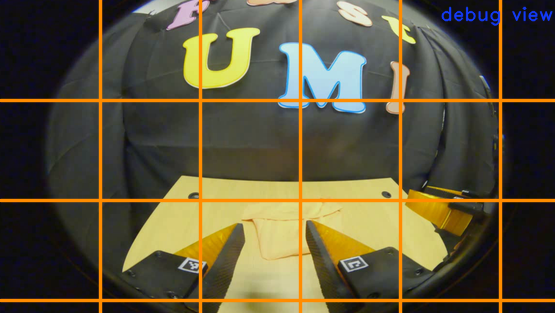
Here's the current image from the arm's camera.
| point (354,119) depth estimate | 0.52 m. |
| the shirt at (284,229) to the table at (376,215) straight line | 0.42 m. |
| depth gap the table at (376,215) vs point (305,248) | 0.15 m. |
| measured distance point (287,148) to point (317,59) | 0.39 m. |
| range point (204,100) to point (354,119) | 0.57 m. |
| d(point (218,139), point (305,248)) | 0.52 m. |
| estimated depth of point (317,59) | 0.40 m. |
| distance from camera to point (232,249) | 0.09 m. |
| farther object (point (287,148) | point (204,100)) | Point (287,148). |
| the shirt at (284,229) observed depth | 0.43 m. |
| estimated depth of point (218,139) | 0.56 m. |
